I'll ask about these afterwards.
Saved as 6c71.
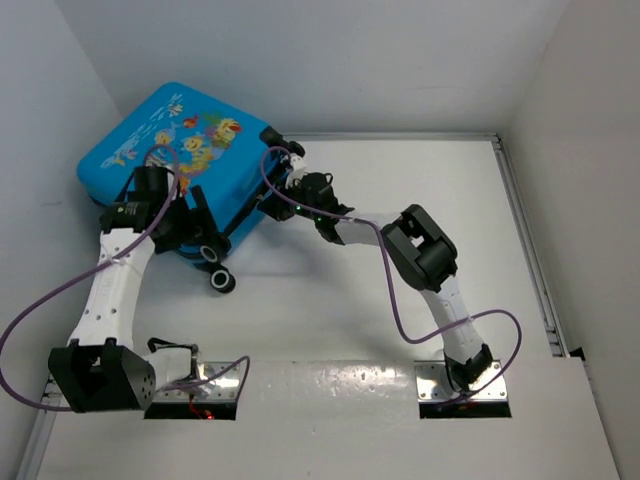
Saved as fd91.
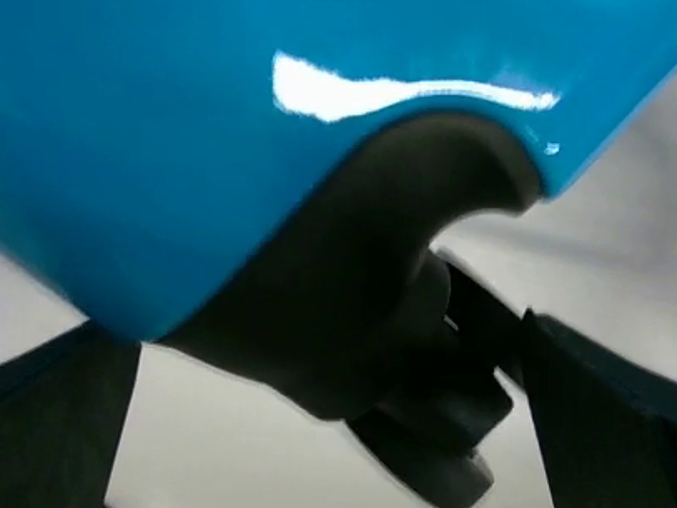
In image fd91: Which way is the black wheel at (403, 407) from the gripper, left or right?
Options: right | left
right

